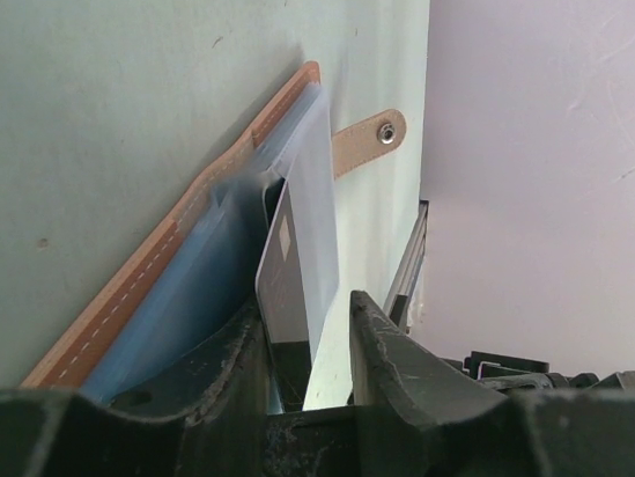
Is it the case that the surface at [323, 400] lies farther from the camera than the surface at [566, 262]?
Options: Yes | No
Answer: No
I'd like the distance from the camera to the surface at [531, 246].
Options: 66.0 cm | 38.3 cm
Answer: 66.0 cm
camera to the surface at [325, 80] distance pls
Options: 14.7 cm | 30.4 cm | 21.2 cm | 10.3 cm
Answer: 21.2 cm
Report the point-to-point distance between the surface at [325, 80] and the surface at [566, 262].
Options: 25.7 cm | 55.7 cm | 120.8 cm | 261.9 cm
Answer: 55.7 cm
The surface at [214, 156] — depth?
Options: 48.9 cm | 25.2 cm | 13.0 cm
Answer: 13.0 cm
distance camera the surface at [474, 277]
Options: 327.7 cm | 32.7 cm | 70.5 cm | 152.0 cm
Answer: 70.5 cm
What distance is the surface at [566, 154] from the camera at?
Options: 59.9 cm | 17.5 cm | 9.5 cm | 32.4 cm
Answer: 59.9 cm
